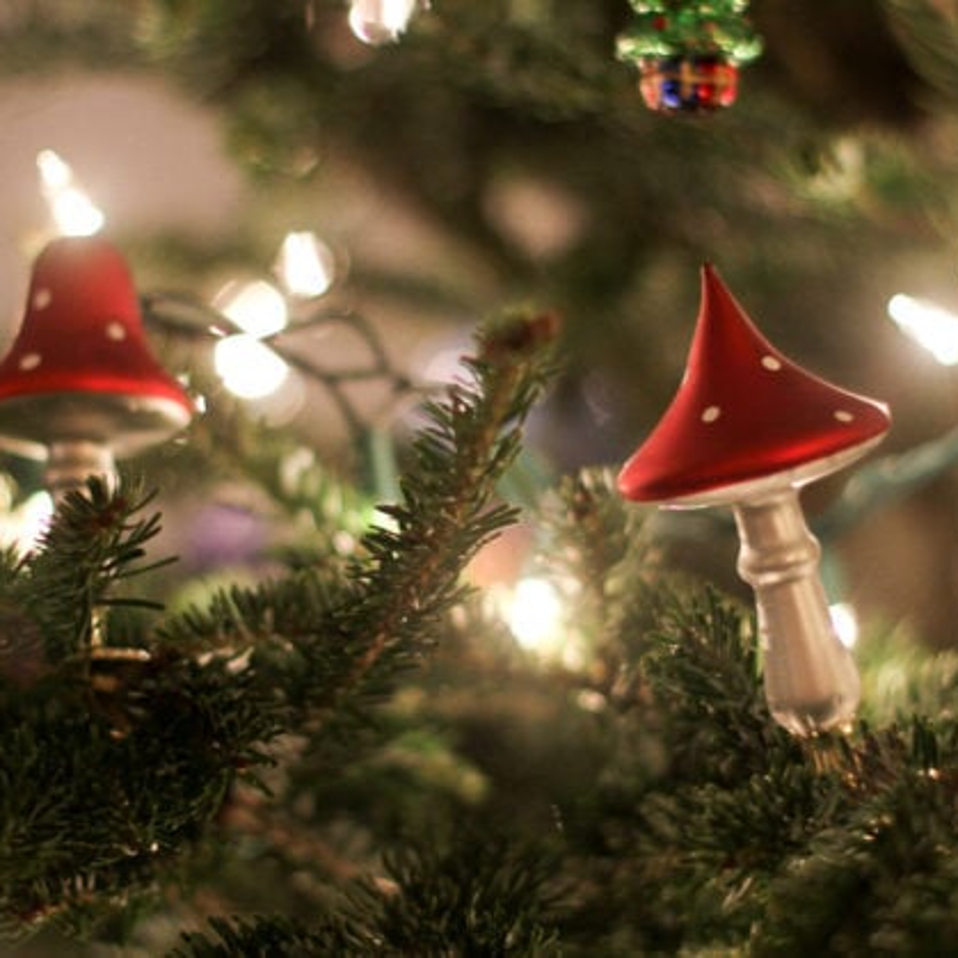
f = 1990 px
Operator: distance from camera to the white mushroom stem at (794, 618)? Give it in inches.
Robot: 16.5
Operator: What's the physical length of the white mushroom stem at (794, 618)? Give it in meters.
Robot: 0.051
